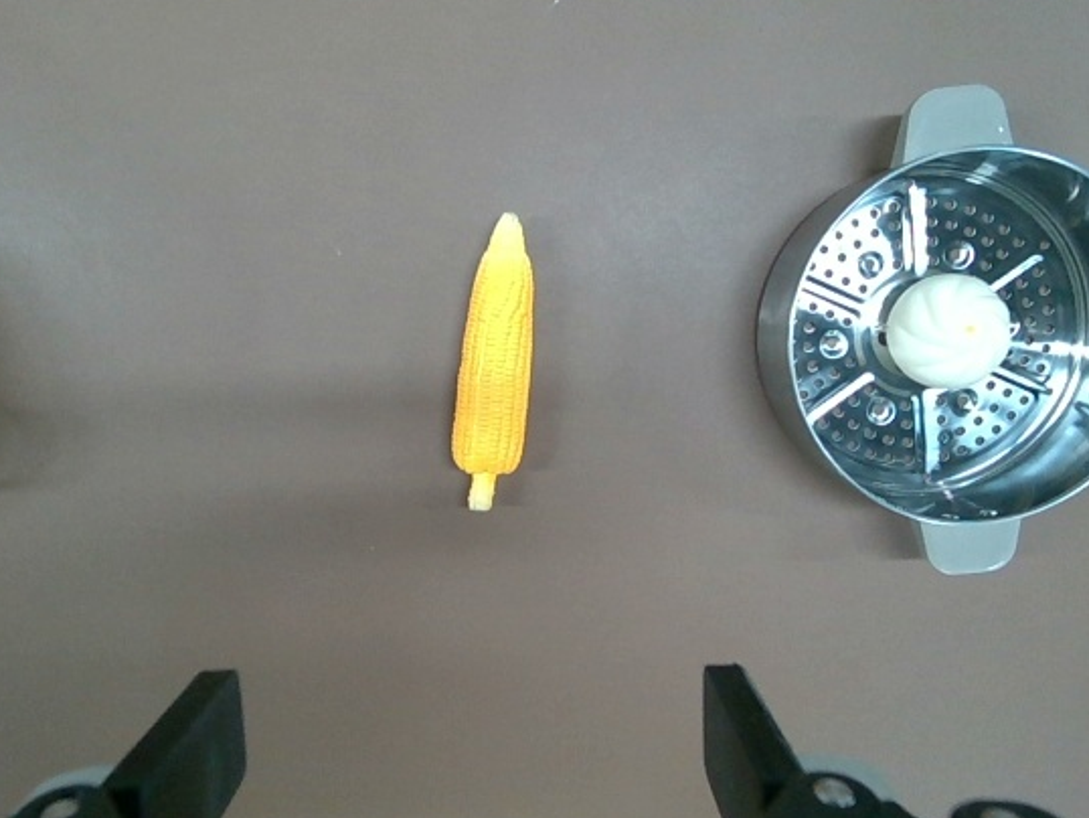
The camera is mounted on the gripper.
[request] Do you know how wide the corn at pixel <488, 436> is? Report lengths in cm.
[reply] Around 4.6 cm, I'd say.
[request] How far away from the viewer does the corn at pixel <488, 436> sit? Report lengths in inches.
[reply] About 21.2 in from the camera.
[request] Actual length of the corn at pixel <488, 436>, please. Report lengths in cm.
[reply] 20.7 cm.
